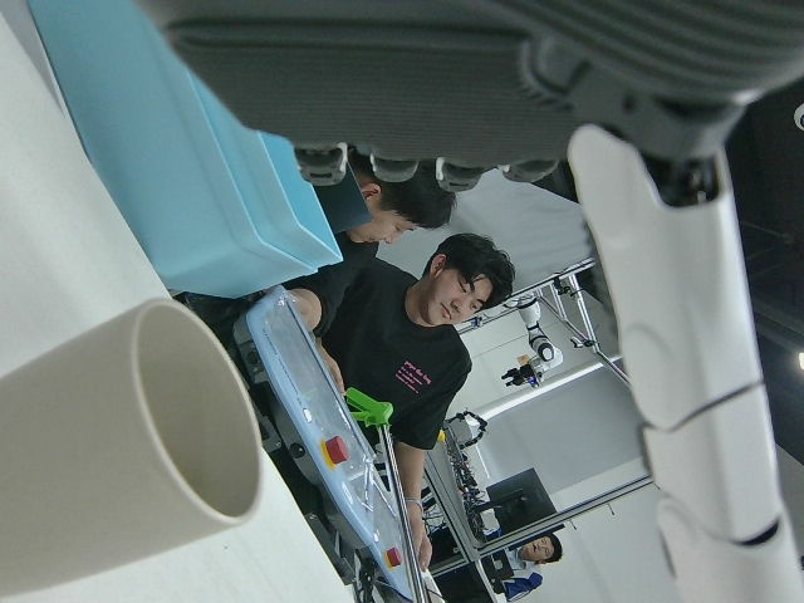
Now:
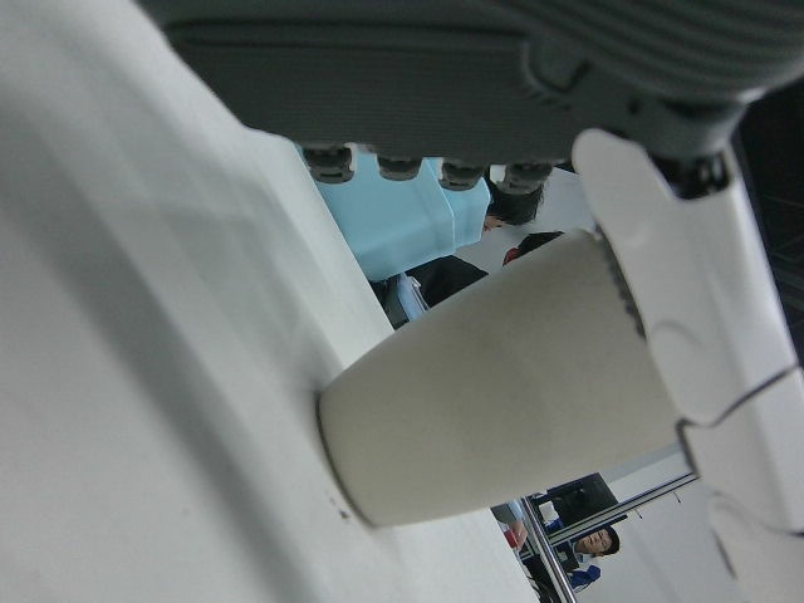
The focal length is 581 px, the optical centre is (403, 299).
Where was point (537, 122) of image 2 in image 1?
on the gripper
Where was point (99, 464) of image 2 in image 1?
out of view
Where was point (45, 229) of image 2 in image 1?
out of view
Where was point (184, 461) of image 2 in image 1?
out of view
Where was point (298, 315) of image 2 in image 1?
out of view
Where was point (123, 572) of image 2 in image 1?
out of view
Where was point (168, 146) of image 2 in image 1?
out of view
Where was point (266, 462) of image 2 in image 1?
out of view
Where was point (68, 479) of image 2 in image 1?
out of view
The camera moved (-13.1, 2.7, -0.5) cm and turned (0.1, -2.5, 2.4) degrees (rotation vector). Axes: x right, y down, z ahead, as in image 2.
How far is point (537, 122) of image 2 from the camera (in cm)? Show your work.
In image 1: it moves with the camera, so can't triangulate
Estimated depth ≈ 8.4 cm
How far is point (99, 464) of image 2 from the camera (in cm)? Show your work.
In image 1: out of view, so can't triangulate
Estimated depth ≈ 8.8 cm
